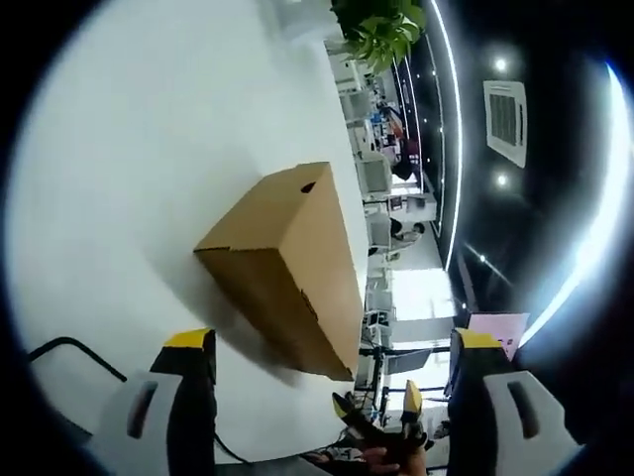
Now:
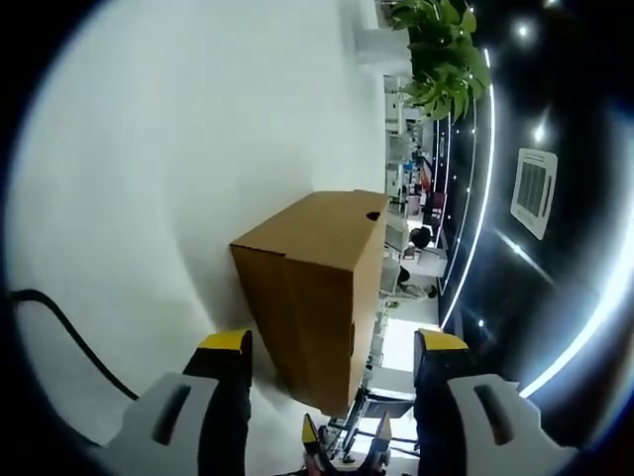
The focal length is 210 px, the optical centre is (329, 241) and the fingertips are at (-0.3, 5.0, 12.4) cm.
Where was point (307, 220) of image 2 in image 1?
[251, 208]
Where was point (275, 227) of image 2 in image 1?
[227, 222]
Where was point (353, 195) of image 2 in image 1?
[294, 172]
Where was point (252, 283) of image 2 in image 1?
[221, 277]
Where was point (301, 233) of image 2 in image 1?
[244, 220]
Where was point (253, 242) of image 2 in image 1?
[208, 243]
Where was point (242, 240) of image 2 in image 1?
[201, 243]
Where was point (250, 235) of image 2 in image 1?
[208, 236]
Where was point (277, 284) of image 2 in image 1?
[238, 275]
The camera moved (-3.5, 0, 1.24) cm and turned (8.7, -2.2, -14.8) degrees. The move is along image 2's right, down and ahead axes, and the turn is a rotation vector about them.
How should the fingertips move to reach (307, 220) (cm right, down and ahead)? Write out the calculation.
In image 1: (251, 208)
Lens distortion: too large to triangulate
Estimated depth ≈ 16.8 cm
Right of the camera = (x − centre x) × depth / focal length = (307 − 329) × 16.8 / 210 = -1.8 cm
Down from the camera = (y − centre y) × depth / focal length = (220 − 241) × 16.8 / 210 = -1.7 cm
Offset = (right, down, depth) − fingertips = (-1.8, -1.7, 16.8) − (-0.3, 5.0, 12.4) = (-1.5, -6.7, 4.4) cm
Between the fingers? no
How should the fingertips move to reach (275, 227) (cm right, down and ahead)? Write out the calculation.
In image 1: (227, 222)
Lens distortion: too large to triangulate
Estimated depth ≈ 15.8 cm
Right of the camera = (x − centre x) × depth / focal length = (275 − 329) × 15.8 / 210 = -4.1 cm
Down from the camera = (y − centre y) × depth / focal length = (227 − 241) × 15.8 / 210 = -1.1 cm
Offset = (right, down, depth) − fingertips = (-4.1, -1.1, 15.8) − (-0.3, 5.0, 12.4) = (-3.8, -6.1, 3.4) cm
Between the fingers? no
